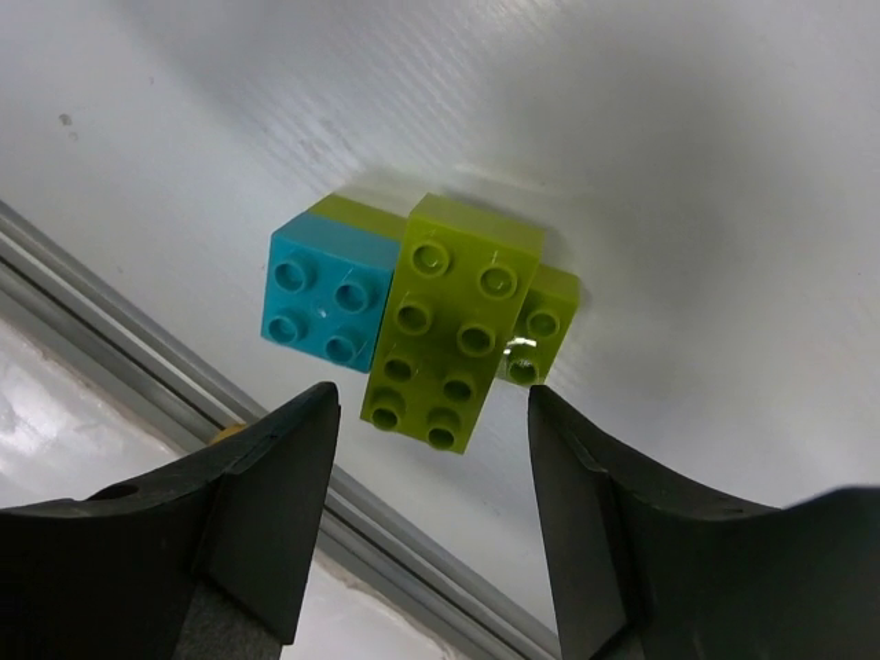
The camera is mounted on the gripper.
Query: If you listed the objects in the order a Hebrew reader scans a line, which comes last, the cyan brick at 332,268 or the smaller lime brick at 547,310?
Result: the cyan brick
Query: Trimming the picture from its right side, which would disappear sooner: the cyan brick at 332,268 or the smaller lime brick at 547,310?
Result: the smaller lime brick
